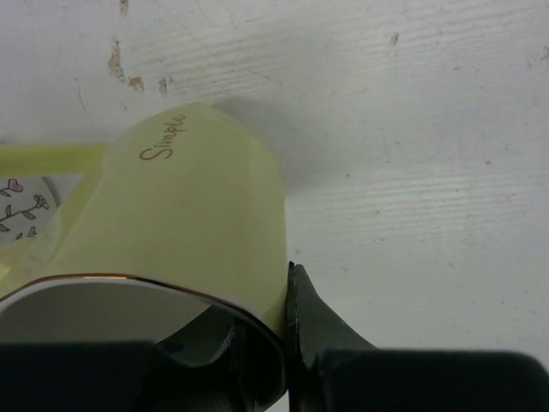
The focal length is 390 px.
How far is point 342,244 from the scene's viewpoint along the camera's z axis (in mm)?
230

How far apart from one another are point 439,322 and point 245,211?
187 millimetres

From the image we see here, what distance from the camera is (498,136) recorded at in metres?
0.198

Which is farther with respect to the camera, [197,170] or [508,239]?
[508,239]

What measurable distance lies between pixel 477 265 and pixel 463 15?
138mm

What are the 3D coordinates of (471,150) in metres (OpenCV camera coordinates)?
(0.106, -0.030, 0.202)

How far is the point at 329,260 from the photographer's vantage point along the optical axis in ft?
0.768

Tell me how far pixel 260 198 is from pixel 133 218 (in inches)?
1.71

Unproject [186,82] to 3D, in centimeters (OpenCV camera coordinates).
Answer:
(-4.7, -6.5, 20.8)

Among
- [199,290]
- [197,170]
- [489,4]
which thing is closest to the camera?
[199,290]

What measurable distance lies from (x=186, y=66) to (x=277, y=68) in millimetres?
48

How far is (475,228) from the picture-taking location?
0.217 metres

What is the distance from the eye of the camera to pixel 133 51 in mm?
206

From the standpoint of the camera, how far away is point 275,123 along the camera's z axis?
21.0 cm

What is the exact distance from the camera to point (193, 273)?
0.090 m

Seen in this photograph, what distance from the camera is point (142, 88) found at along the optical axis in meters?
0.212

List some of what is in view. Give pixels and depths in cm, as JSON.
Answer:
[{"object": "cup", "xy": [189, 227], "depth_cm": 9.9}]
